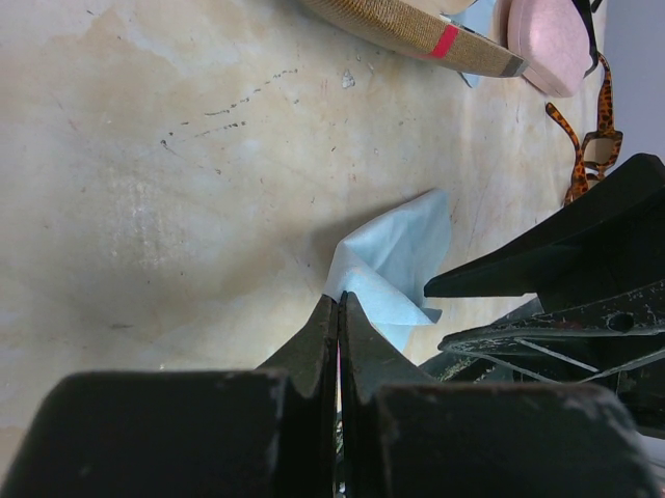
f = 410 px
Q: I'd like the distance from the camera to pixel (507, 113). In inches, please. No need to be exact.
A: 13
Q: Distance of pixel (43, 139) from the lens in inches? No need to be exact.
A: 4
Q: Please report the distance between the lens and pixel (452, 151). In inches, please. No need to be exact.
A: 11
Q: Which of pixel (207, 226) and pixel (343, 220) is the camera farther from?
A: pixel (343, 220)
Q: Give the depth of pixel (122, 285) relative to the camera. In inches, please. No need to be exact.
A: 5
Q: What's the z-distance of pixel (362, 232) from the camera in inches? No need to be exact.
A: 7
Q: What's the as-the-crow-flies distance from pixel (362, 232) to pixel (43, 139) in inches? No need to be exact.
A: 5
